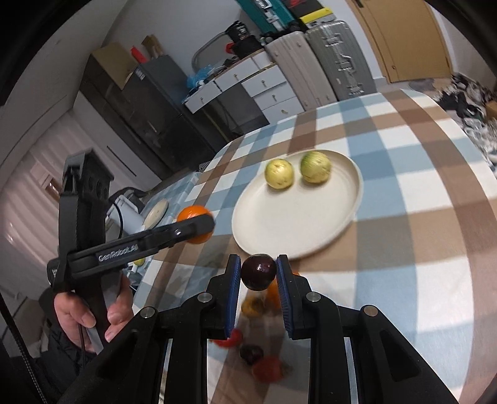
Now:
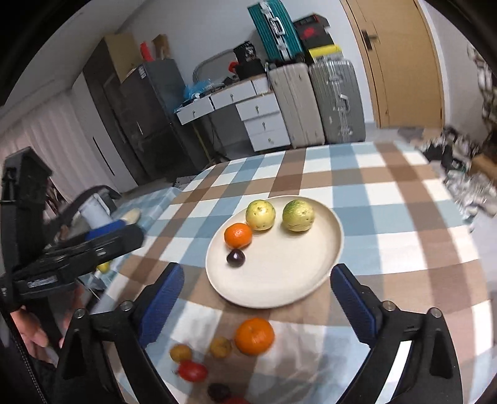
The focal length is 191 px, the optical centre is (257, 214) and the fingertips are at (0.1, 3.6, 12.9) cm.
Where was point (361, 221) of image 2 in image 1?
[379, 165]
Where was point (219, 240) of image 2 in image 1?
[242, 204]
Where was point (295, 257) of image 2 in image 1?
[316, 206]
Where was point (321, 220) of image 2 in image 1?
[338, 168]
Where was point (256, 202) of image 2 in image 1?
[273, 161]
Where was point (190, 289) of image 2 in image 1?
[220, 257]
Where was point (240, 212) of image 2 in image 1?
[260, 175]
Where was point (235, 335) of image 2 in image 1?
[266, 293]
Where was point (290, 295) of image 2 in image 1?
[315, 243]
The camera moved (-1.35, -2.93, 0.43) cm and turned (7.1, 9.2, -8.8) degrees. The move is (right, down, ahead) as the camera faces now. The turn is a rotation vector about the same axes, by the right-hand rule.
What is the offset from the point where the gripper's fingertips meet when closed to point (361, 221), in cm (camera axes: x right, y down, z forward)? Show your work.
In image 1: (379, 165)
Lens distortion: too large to triangulate
Depth ≈ 27.6 cm
Right of the camera ≈ 16.8 cm
Down from the camera ≈ 1.1 cm
From the fingertips = (right, down, depth) − fingertips = (16.8, 1.1, 27.6) − (0.1, 3.6, 12.9) = (16.7, -2.5, 14.7) cm
Would closing now pinch that exact spot? no
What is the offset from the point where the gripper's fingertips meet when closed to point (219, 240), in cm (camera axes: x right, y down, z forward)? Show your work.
In image 1: (242, 204)
Lens distortion: small
Without the rotation = (242, 204) rotated by (-7.1, -9.2, 8.8) degrees = (210, 223)
Shift in y = 223 − 240 = -17 px
Pixels from centre = 223 − 214 = 9 px
Depth = (focal length × move down − pixels from centre × move ahead) / shift = (191 × (-2.93) − 9 × 0.43) / (-17) = (-559.63 − 3.87) / (-17) = -563.5 / (-17) = 33.1 cm
Right of the camera ≈ -6.8 cm
Down from the camera ≈ 4.5 cm
From the fingertips = (right, down, depth) − fingertips = (-6.8, 4.5, 33.1) − (0.1, 3.6, 12.9) = (-6.9, 0.9, 20.2) cm
Would closing now pinch that exact spot? no
